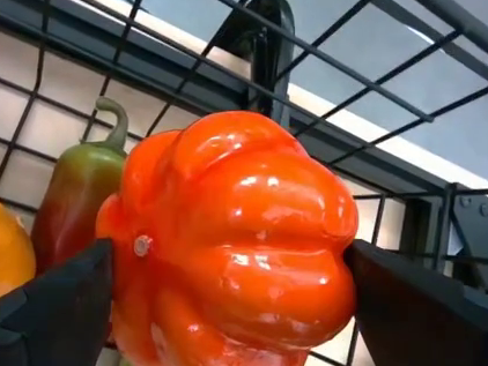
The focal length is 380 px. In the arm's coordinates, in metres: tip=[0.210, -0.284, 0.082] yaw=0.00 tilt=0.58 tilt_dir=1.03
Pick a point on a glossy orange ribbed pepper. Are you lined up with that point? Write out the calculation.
Glossy orange ribbed pepper: at (234, 249)
Where the gripper would land: (240, 259)
Gap right in the picture: about -0.011 m
Gap up in the picture: about 0.003 m
Picture right, in the arm's axes = (cos(yaw), sin(yaw)) = (cos(0.00), sin(0.00)) = (1.000, 0.000)
Picture up, in the arm's axes = (-sin(yaw), cos(yaw)) = (0.000, 1.000)
Move = gap right * picture right + gap up * picture up = -0.011 * (1.000, 0.000) + 0.003 * (0.000, 1.000) = (-0.011, 0.003) m
New position = tip + move = (0.210, -0.284) + (-0.011, 0.003) = (0.199, -0.281) m
Length of the move = sqrt((-0.011)^2 + 0.003^2) = 0.011 m
Lined up (within 0.02 m)? 0.011 < 0.02, so yes
